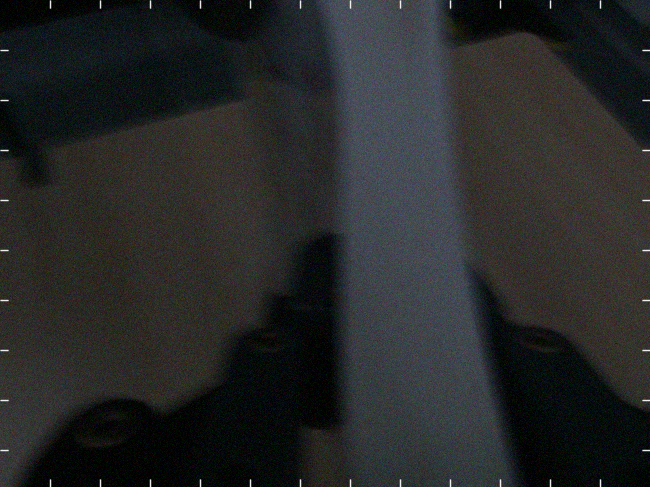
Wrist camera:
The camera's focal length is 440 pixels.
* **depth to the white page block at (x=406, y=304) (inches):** 2.8
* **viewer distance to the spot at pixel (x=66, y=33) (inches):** 54.0
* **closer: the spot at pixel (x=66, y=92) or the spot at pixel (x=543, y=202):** spot at pixel (x=543, y=202)
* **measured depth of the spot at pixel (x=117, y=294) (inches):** 12.9
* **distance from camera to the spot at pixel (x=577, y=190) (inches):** 15.1
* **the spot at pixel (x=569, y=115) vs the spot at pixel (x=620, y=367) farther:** spot at pixel (x=569, y=115)
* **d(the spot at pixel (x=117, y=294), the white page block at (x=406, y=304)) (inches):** 12.1
